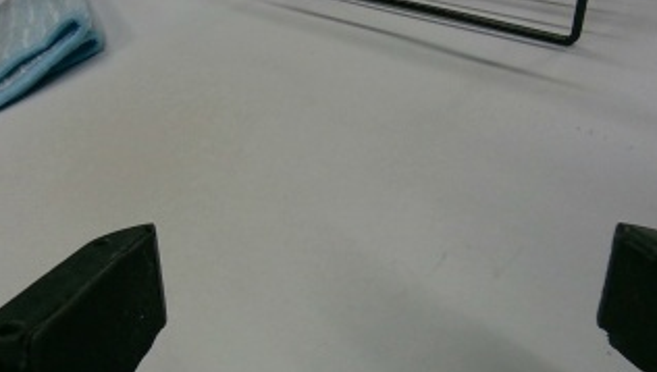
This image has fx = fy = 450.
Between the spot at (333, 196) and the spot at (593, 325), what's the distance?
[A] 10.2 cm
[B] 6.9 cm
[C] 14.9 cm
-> [A]
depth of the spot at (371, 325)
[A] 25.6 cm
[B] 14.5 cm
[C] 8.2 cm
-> [B]
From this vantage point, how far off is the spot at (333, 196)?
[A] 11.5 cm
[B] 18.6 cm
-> [B]
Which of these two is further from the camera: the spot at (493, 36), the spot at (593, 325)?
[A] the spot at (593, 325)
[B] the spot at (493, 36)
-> [B]
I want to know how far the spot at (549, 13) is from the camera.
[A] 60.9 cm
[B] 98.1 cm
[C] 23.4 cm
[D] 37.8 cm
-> [C]
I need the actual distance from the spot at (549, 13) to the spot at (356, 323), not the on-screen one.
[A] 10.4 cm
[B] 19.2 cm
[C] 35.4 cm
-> [B]
